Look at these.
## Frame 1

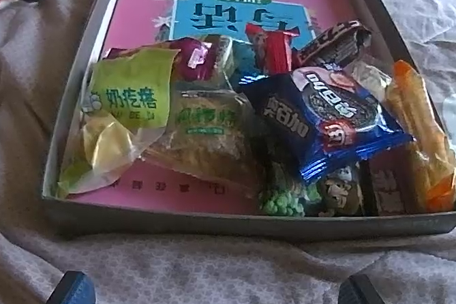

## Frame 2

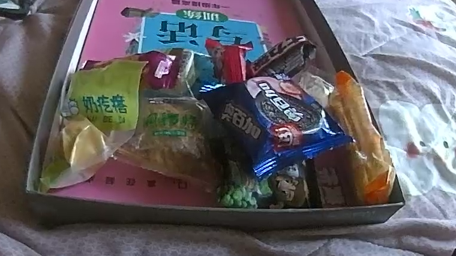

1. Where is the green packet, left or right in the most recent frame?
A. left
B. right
A. left
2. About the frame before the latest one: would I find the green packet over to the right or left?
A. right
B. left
B. left
